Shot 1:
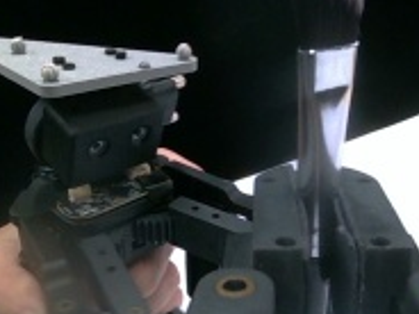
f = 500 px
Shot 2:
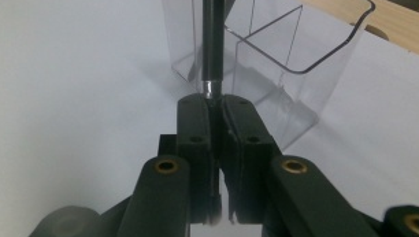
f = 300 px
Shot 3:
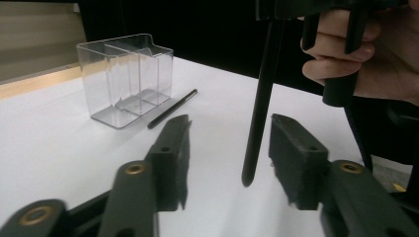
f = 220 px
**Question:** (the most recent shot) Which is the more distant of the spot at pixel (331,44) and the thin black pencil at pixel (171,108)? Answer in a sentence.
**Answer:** Out of the spot at pixel (331,44) and the thin black pencil at pixel (171,108), the one further from the camera is the thin black pencil at pixel (171,108).

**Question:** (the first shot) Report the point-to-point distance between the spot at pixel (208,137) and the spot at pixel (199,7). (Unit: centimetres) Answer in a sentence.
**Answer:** distance from the spot at pixel (208,137) to the spot at pixel (199,7) is roughly 30 cm

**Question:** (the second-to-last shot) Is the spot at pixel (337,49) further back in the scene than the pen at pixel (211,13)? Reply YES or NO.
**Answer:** YES

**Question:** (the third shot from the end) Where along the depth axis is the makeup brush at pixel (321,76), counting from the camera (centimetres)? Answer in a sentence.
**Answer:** Seen from the camera, the makeup brush at pixel (321,76) lies at a depth of 8 cm.

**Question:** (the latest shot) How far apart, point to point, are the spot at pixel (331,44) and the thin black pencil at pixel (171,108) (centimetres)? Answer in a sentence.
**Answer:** Between the spot at pixel (331,44) and the thin black pencil at pixel (171,108), the distance is 24 cm.

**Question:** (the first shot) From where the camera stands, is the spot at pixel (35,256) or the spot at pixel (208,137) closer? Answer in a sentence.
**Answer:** Looking at the spot at pixel (35,256) and the spot at pixel (208,137), the camera sits closer to the spot at pixel (35,256).

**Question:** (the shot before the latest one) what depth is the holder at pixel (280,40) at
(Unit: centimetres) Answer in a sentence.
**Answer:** The camera is separated from the holder at pixel (280,40) by 23 cm.

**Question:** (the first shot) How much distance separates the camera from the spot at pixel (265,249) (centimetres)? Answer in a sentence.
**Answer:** The camera is separated from the spot at pixel (265,249) by 7 cm.

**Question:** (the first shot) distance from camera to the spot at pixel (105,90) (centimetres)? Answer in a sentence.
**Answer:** The distance between the lens and the spot at pixel (105,90) is 21 cm.

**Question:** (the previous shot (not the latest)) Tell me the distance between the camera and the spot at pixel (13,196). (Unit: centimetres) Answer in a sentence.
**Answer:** The camera sees the spot at pixel (13,196) at a depth of 20 cm.

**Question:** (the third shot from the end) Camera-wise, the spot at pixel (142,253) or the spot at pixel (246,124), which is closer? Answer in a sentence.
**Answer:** Looking at the spot at pixel (142,253) and the spot at pixel (246,124), the camera sits closer to the spot at pixel (142,253).

